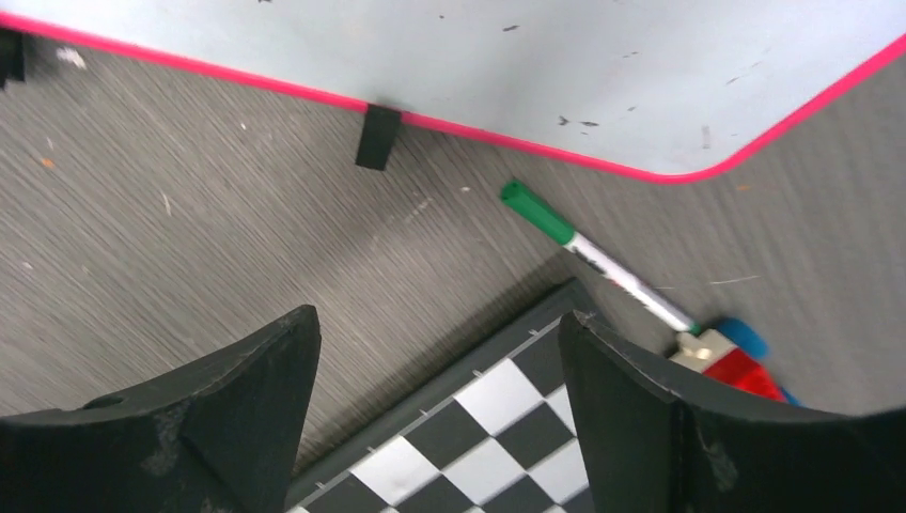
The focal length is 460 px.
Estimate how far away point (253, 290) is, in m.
0.23
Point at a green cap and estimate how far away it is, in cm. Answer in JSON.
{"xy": [517, 197], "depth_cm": 21.7}
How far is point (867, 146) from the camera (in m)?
0.24
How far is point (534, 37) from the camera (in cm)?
14.3
